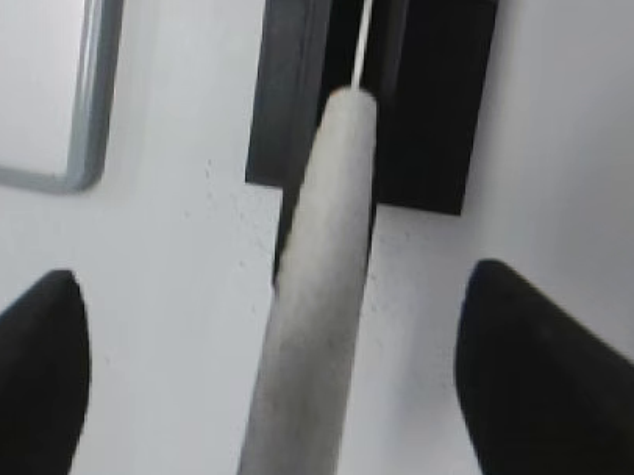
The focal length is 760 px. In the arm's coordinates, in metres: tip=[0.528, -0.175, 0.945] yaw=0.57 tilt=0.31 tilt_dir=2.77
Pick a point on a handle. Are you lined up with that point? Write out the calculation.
Handle: pixel (319, 322)
Where the gripper would land: (287, 302)
Error right in the image ≈ 0.006 m
Error up in the image ≈ -0.004 m
Image right, in the arm's axes = (cos(yaw), sin(yaw)) = (cos(0.57), sin(0.57)) = (0.842, 0.540)
Image up, in the arm's axes = (-sin(yaw), cos(yaw)) = (-0.540, 0.842)
Move = error right × image right + error up × image up = 0.006 × (0.842, 0.540) + (-0.004) × (-0.540, 0.842) = (0.007, 0.000) m
Goal = tip + move = (0.528, -0.175) + (0.007, 0.000) = (0.535, -0.175) m
Length of the move = √(0.007² + 0.000²) = 0.007 m
Lined up (within 0.02 m)? 0.007 < 0.02, so yes
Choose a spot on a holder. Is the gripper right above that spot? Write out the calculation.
Holder: pixel (444, 10)
Where the gripper would land: (287, 302)
Error right in the image ≈ 0.032 m
Error up in the image ≈ 0.053 m
Image right, in the arm's axes = (cos(yaw), sin(yaw)) = (cos(0.57), sin(0.57)) = (0.842, 0.540)
Image up, in the arm's axes = (-sin(yaw), cos(yaw)) = (-0.540, 0.842)
Move = error right × image right + error up × image up = 0.032 × (0.842, 0.540) + 0.053 × (-0.540, 0.842) = (-0.002, 0.062) m
Goal = tip + move = (0.528, -0.175) + (-0.002, 0.062) = (0.526, -0.113) m
Length of the move = √((-0.002)² + 0.062²) = 0.062 m
Lined up (within 0.02 m)? 0.062 ≥ 0.02, so no
